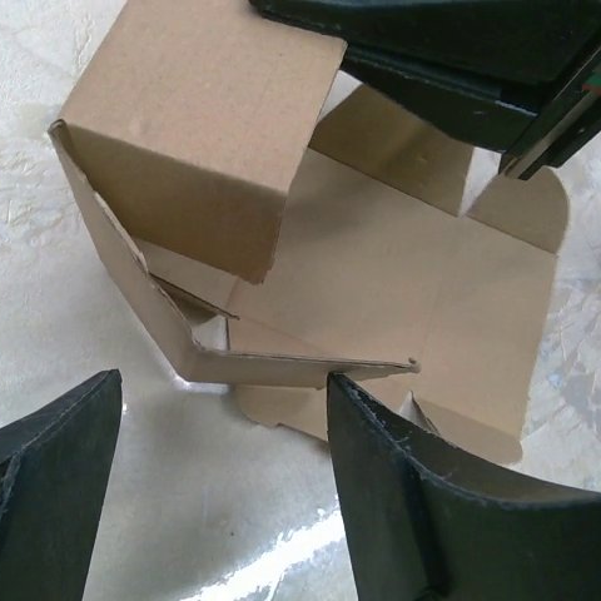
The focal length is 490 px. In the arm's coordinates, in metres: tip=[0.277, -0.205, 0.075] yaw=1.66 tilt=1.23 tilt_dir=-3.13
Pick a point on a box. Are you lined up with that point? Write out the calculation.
Box: pixel (343, 257)
Where the gripper would land if lowered vertically: (195, 418)
Offset right in the picture ≈ 0.073 m
Offset up in the picture ≈ 0.084 m
Picture right, in the arm's axes = (cos(yaw), sin(yaw)) = (cos(1.66), sin(1.66)) = (-0.089, 0.996)
Picture up, in the arm's axes = (-sin(yaw), cos(yaw)) = (-0.996, -0.089)
Move = offset right × picture right + offset up × picture up = 0.073 × (-0.089, 0.996) + 0.084 × (-0.996, -0.089) = (-0.090, 0.065) m
New position = tip + move = (0.277, -0.205) + (-0.090, 0.065) = (0.187, -0.140) m
Distance to move = √((-0.090)² + 0.065²) = 0.111 m
Lined up (within 0.02 m)? 0.111 ≥ 0.02, so no
